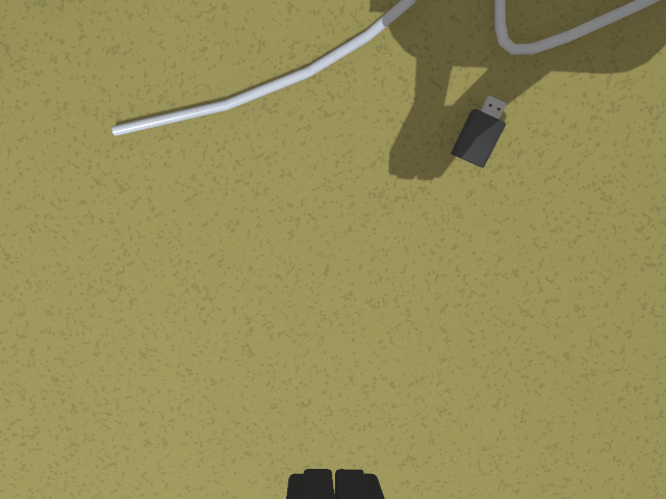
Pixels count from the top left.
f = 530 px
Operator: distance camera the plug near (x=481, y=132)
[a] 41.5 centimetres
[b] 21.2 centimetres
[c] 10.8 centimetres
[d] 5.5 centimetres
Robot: b
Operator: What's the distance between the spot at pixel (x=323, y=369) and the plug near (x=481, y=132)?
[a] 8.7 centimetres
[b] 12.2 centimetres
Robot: b
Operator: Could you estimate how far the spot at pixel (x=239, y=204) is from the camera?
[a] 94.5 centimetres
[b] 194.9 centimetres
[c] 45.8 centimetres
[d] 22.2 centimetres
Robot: d
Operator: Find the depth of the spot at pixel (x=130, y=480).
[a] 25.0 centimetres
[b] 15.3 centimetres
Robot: a
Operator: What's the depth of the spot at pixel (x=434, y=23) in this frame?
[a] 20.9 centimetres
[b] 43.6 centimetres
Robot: a
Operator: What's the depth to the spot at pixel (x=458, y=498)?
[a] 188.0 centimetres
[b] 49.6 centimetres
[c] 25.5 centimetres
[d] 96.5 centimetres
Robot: c
